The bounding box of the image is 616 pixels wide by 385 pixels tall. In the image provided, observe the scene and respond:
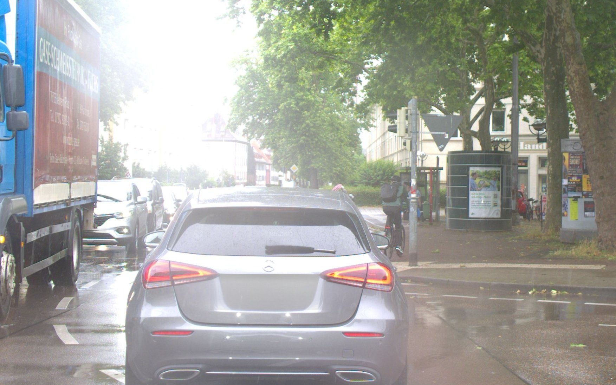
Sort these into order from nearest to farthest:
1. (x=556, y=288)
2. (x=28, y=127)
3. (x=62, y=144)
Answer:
(x=28, y=127), (x=62, y=144), (x=556, y=288)

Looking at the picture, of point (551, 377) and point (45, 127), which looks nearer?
point (551, 377)

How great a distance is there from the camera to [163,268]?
7025 millimetres

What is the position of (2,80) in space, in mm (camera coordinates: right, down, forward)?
(-3304, -1205, 12998)

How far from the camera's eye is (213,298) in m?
6.95

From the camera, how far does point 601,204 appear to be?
103ft

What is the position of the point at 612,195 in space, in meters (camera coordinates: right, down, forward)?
(6.93, 0.06, 27.42)

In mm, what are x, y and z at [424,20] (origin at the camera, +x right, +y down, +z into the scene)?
(4138, -6055, 42765)

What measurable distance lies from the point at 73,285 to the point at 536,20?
93.1 ft

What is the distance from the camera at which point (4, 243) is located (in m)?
11.5

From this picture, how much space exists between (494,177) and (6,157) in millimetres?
30139

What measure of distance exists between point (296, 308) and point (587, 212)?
25368mm

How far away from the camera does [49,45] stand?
1329cm

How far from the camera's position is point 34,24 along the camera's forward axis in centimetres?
1313

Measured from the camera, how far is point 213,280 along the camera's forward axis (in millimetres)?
6902

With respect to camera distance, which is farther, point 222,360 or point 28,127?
point 28,127

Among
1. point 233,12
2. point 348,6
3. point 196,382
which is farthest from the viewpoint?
point 348,6

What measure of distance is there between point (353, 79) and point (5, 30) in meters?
40.7

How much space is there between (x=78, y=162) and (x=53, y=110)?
221 cm

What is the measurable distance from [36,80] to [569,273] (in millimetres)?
11743

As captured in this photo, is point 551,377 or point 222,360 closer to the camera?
point 222,360

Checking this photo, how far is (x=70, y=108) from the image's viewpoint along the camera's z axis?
49.4 feet

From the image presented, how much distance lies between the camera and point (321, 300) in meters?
6.91
